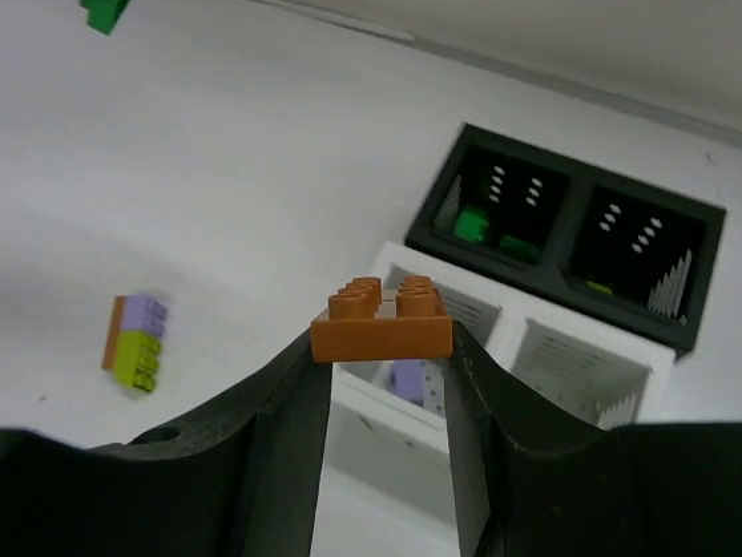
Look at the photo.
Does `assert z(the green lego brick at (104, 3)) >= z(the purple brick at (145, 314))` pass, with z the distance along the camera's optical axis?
No

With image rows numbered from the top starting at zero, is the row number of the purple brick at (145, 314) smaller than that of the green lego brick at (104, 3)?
No

